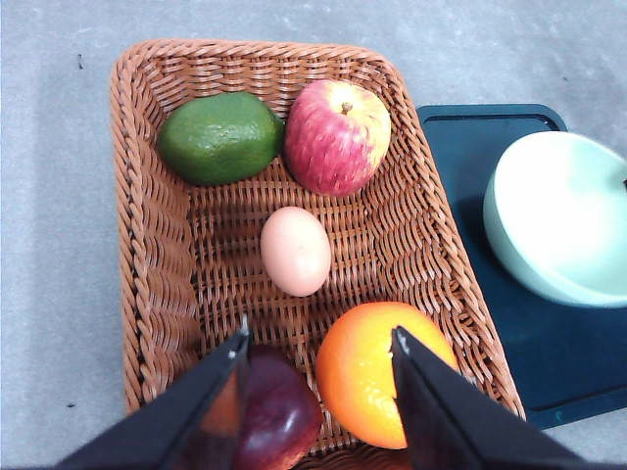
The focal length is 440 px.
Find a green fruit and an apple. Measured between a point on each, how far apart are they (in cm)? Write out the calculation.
Green fruit: at (220, 138), depth ≈ 27.3 cm
Apple: at (337, 136), depth ≈ 27.4 cm
Offset across the image ≈ 7.1 cm
Depth offset = 27.4 - 27.3 = 0.1 cm
Distance = √(offset across the image² + depth offset²) = √(7.1² + 0.1²) = 7.1 cm
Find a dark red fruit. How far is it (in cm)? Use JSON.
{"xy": [278, 416], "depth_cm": 20.7}
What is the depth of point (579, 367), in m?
0.33
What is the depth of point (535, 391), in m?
0.32
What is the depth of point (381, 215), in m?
0.32
